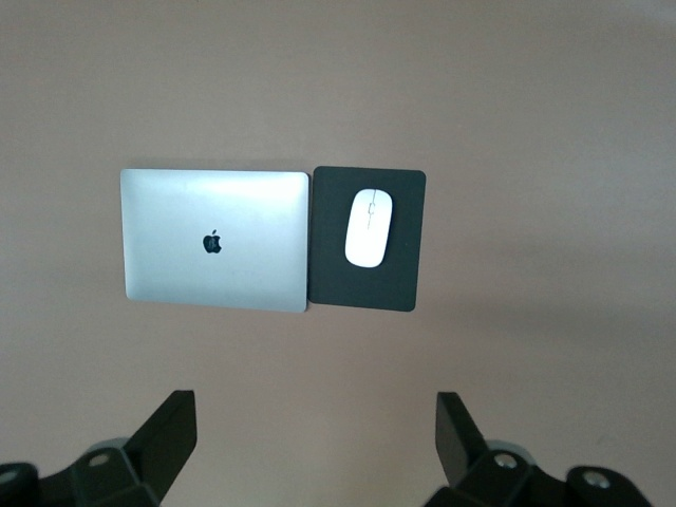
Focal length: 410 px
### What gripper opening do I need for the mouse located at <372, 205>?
Close to 2.3 in.

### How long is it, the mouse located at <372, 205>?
4.5 in end to end.

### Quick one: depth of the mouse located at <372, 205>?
I'd estimate 23.1 in.

